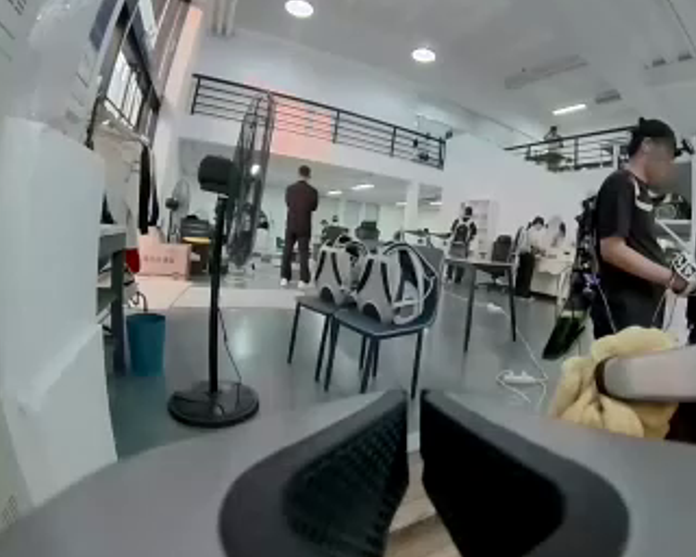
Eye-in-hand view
What's the camera's distance to the point at column 601, row 170?
(a) 9.8 feet
(b) 28.3 feet
(c) 16.7 feet
(d) 48.1 feet
Answer: c
How far off is the point at column 114, row 262 from the point at column 233, row 283?
(a) 63.7 feet
(b) 8.7 feet
(c) 32.9 feet
(d) 17.0 feet
Answer: b
quick check: the point at column 233, row 283 or the point at column 375, row 386 closer to cam?
(a) the point at column 375, row 386
(b) the point at column 233, row 283
Answer: a
Checking: how far is the point at column 114, row 262 from my camera right now?
(a) 3.1 feet
(b) 5.3 feet
(c) 9.2 feet
Answer: b
Nearer to camera: the point at column 112, row 159, or the point at column 296, row 244?
(a) the point at column 296, row 244
(b) the point at column 112, row 159
Answer: b
is the point at column 292, row 434 closer than 0.55 feet to the camera
(a) Yes
(b) No
Answer: a
